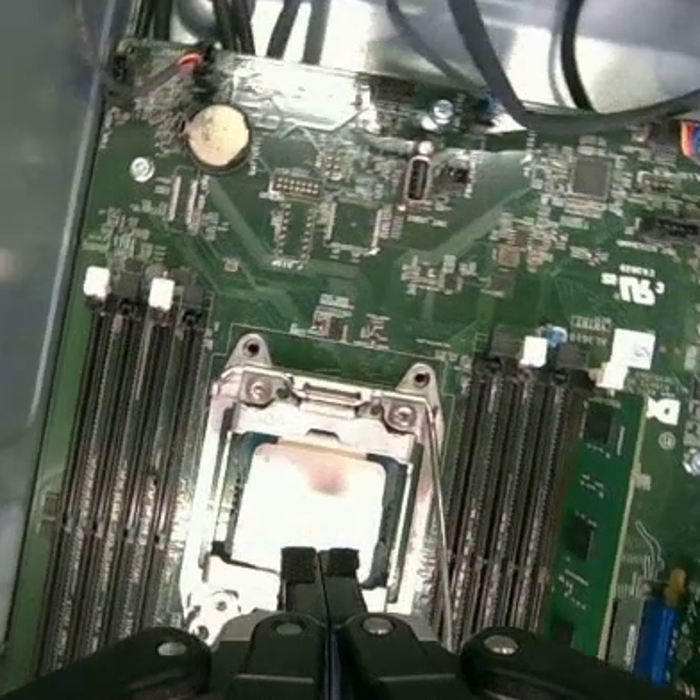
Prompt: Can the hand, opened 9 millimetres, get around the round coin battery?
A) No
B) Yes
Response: A

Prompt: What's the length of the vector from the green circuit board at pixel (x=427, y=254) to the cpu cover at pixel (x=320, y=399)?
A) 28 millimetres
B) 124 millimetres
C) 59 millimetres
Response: C

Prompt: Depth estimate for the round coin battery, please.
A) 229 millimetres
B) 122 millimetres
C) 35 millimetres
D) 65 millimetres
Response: A

